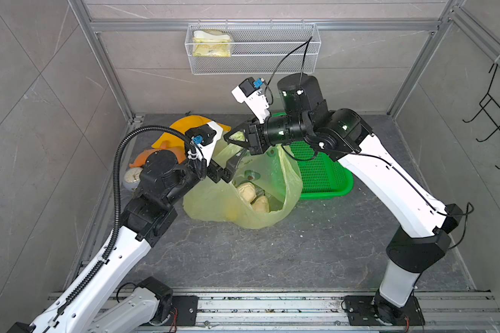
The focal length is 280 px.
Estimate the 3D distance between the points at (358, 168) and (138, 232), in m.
0.391
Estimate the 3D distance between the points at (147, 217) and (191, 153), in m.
0.139
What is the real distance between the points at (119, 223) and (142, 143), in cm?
68.6
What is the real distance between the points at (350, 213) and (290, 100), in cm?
62.8
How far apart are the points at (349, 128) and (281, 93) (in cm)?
12.8
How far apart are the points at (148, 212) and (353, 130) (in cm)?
38.9
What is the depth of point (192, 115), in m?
1.210
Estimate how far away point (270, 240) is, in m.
0.879
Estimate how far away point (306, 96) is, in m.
0.463
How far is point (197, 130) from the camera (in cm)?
61.0
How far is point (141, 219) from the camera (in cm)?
49.6
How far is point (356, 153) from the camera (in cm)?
44.5
